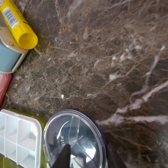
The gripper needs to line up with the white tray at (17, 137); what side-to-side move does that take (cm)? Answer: It's 9.4 cm left.
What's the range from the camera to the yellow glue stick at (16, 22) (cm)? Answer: Approximately 12.7 cm.
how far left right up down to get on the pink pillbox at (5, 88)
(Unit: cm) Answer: Slide 13.4 cm left and 1.9 cm up.
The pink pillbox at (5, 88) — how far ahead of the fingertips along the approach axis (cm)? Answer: 8.5 cm from the fingertips.
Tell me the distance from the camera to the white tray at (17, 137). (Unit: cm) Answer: The depth is 13.5 cm.
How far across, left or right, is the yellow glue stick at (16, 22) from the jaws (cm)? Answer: Roughly 9.1 cm left for the yellow glue stick at (16, 22).
